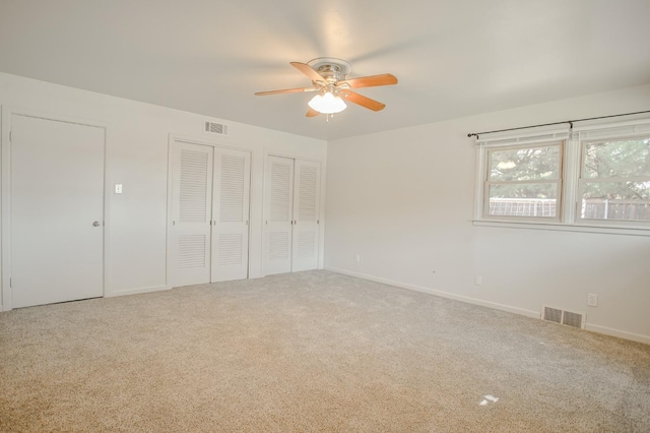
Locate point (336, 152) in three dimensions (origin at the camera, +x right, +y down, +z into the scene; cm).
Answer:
(21, -114, 600)

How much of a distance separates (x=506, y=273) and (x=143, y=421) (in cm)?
383

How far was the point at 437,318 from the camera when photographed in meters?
3.58

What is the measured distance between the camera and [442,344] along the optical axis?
2.90 meters

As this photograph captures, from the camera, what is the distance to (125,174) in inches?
160

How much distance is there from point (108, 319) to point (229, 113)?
9.23 ft

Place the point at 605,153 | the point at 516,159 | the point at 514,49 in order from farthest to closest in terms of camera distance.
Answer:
the point at 516,159
the point at 605,153
the point at 514,49

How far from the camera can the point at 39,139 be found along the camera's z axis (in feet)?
11.6

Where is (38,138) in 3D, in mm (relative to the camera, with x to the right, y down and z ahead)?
(-3036, -822, 3520)

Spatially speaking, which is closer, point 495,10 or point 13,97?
point 495,10

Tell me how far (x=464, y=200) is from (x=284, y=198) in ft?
9.30

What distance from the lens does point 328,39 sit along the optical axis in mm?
2367

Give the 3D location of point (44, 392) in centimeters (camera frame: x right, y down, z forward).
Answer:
(-166, 104, 197)

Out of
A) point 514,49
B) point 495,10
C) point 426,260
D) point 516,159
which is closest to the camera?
point 495,10

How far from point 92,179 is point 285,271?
10.0 ft

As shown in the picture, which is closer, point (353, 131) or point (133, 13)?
point (133, 13)

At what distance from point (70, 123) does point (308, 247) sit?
3.78 meters

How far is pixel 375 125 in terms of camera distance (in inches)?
192

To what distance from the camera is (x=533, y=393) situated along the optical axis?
2154mm

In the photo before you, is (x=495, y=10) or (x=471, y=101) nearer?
(x=495, y=10)

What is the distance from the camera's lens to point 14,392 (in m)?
1.95

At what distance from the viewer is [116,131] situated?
3.98 metres

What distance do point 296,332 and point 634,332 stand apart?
3.18 metres
